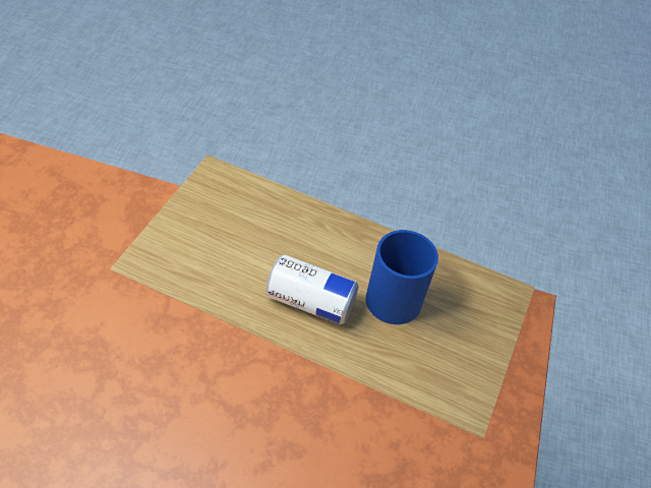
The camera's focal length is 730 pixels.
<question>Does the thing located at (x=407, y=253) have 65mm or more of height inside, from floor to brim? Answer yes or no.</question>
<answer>Yes.</answer>
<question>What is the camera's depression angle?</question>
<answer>Approximately 50 deg.</answer>
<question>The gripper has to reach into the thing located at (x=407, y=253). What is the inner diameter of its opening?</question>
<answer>Approximately 78mm.</answer>
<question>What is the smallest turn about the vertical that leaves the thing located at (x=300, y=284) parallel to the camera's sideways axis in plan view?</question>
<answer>Approximately 21 deg.</answer>
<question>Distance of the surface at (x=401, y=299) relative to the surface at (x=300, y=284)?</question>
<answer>Approximately 143mm.</answer>
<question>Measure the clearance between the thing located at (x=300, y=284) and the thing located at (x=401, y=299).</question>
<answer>Approximately 16mm.</answer>
